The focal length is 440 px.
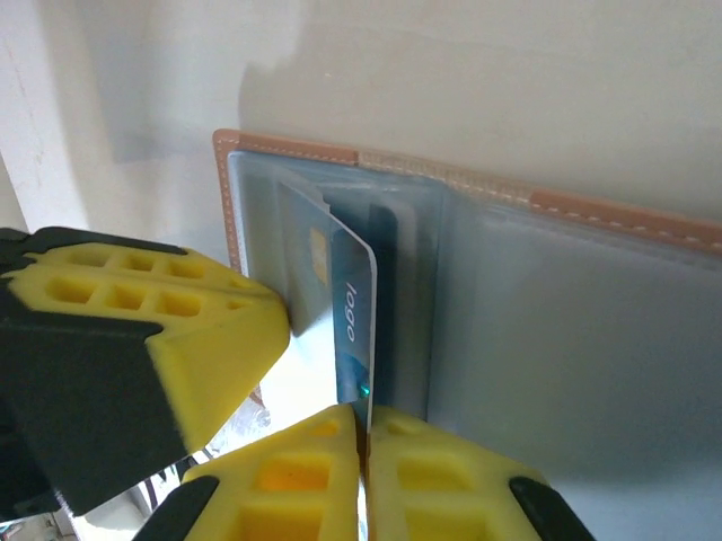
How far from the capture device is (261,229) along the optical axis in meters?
0.128

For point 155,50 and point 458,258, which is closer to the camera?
point 458,258

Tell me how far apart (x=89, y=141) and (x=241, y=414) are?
0.174m

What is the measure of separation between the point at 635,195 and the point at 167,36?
14.9 cm

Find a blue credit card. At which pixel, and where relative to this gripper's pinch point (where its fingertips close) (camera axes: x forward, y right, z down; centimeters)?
[344, 299], offset (0.0, -0.4, -2.8)

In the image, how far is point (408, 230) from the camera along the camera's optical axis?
92mm

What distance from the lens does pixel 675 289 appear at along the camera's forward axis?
6.4 cm

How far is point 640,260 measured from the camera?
67 mm

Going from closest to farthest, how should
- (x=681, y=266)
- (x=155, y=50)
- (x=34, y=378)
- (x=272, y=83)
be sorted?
1. (x=681, y=266)
2. (x=34, y=378)
3. (x=272, y=83)
4. (x=155, y=50)

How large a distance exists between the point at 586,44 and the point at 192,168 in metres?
0.139

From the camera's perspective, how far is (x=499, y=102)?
75 millimetres

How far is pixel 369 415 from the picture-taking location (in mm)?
81

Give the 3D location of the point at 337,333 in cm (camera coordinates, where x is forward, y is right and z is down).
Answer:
(9.9, -0.5, 1.4)

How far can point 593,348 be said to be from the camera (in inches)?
2.99

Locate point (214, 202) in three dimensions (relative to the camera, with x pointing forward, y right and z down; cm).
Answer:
(16.0, -5.2, -2.5)

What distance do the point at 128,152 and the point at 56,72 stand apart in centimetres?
9.5

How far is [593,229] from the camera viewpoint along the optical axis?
7.0 cm

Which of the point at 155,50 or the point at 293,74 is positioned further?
the point at 155,50
